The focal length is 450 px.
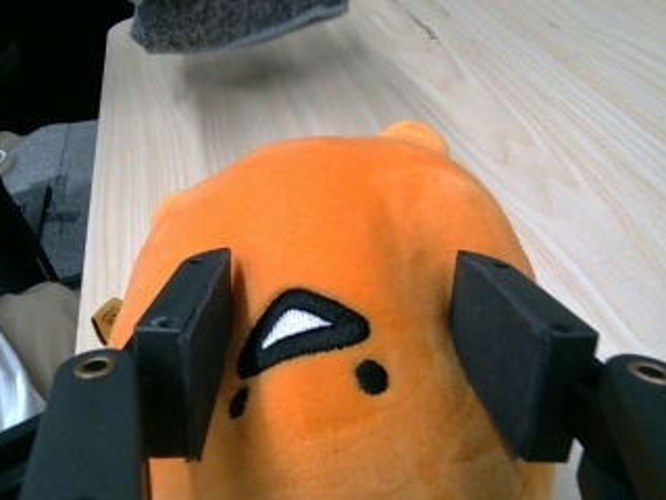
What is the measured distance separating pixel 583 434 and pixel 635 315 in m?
0.148

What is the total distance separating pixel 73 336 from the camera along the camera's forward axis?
0.968 ft

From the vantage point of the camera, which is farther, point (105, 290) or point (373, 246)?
point (105, 290)

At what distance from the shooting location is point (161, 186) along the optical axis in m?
0.272

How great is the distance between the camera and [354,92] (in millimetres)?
315

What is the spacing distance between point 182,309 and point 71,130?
5.785 feet

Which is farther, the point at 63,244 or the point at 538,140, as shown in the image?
the point at 63,244

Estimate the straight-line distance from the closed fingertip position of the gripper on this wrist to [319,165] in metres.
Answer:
0.029

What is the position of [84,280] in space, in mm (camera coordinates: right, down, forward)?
(-131, 16, 229)

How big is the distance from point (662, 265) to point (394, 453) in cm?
18.3

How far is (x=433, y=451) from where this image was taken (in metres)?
0.080

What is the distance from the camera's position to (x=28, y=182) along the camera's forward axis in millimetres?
1363

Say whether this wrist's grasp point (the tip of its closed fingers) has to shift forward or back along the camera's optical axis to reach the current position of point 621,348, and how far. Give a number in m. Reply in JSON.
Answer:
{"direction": "forward", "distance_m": 0.069}

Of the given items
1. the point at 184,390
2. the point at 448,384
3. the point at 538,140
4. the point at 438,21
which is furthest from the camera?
the point at 438,21

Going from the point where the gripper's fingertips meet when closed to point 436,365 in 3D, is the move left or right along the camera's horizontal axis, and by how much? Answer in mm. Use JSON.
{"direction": "right", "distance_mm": 20}

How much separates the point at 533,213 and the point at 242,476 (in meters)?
0.200

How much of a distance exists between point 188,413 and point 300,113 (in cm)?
26.6

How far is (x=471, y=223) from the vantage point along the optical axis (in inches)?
4.37

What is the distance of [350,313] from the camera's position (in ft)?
0.289

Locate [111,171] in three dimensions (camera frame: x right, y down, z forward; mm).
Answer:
(-146, -51, 286)

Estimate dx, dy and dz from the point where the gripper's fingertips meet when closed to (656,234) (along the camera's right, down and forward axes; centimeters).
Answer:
(14.6, -1.4, 10.2)

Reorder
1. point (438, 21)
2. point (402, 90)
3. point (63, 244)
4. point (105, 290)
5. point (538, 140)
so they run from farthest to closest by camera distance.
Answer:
1. point (63, 244)
2. point (438, 21)
3. point (402, 90)
4. point (538, 140)
5. point (105, 290)

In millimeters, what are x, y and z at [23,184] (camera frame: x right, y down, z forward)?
(-984, -209, 1360)

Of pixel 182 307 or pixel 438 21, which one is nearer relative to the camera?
pixel 182 307

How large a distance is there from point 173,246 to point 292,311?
39 millimetres

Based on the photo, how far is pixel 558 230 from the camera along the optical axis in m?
0.222

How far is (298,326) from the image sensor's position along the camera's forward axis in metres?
0.087
